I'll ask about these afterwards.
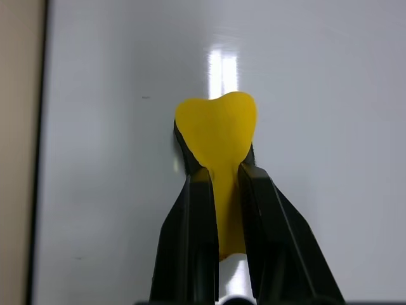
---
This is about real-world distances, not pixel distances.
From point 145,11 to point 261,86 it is 7 centimetres.
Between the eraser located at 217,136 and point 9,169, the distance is 10 centimetres.
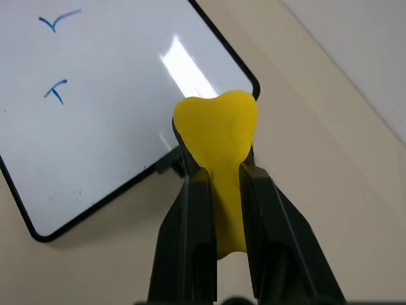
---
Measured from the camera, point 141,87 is 20 centimetres away.
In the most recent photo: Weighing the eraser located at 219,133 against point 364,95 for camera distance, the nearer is the eraser located at 219,133.
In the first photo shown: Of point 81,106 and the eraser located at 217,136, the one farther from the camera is point 81,106.
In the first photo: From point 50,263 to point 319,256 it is 12 centimetres.
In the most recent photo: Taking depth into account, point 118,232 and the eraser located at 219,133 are 14 centimetres apart.
